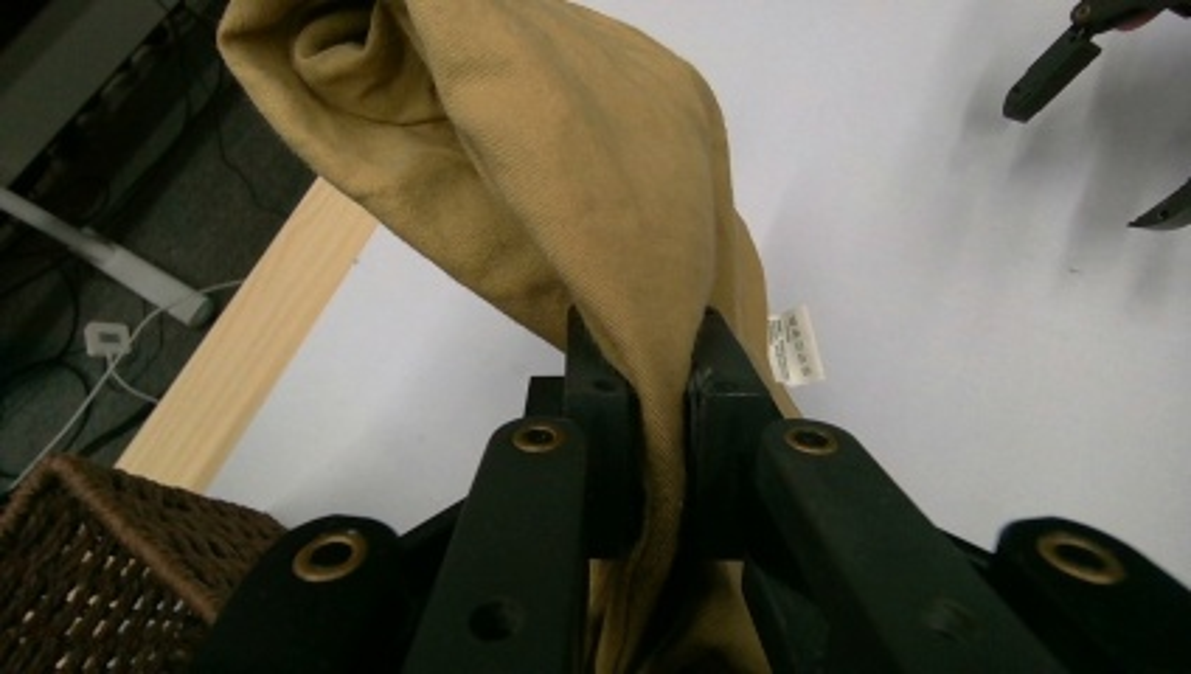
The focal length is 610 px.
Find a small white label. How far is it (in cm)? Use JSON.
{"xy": [793, 344], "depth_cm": 30.3}
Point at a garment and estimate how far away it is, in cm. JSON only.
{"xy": [563, 197], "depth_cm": 8.7}
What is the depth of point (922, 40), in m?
0.36
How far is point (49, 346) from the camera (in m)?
1.33
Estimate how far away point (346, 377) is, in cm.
35.9
